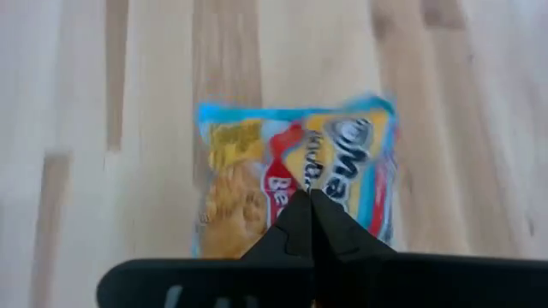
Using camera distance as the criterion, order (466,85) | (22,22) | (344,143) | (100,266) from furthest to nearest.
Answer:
(466,85) > (22,22) > (100,266) > (344,143)

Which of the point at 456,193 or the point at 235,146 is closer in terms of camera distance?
the point at 235,146

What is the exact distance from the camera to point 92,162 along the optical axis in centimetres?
16.4

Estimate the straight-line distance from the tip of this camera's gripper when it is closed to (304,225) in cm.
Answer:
3.4

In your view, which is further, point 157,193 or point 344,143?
point 157,193

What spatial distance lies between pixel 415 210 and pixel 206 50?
0.580 ft

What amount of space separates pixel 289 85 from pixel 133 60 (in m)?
0.104

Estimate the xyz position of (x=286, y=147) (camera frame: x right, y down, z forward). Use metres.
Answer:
(0.005, -0.004, 0.124)

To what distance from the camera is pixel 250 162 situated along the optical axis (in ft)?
0.421

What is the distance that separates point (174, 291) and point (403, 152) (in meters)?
0.186

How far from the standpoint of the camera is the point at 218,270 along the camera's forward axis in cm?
3.5

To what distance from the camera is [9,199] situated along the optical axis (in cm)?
15.4

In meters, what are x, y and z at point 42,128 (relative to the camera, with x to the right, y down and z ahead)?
(-0.140, -0.016, 0.164)

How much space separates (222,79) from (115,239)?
4.60 inches

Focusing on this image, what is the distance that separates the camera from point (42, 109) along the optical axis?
166 mm

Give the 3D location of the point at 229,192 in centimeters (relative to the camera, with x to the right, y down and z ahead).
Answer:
(-2.1, 1.7, 12.7)

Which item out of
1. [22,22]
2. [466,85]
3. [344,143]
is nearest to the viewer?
[344,143]

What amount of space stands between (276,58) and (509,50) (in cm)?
19.0

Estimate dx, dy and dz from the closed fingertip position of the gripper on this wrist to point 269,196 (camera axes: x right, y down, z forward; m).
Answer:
(-0.013, -0.001, 0.011)

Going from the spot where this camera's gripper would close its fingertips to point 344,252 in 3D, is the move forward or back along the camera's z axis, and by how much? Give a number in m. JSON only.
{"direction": "back", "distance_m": 0.049}

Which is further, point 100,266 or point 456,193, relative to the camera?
point 456,193

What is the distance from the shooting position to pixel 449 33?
0.705ft

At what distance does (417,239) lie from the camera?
0.179 m

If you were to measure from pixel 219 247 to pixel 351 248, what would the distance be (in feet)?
0.250

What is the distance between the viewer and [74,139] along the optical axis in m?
0.165

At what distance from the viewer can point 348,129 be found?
124 millimetres

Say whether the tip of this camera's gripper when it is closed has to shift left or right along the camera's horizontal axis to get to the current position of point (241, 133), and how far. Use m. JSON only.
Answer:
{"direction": "left", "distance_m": 0.028}
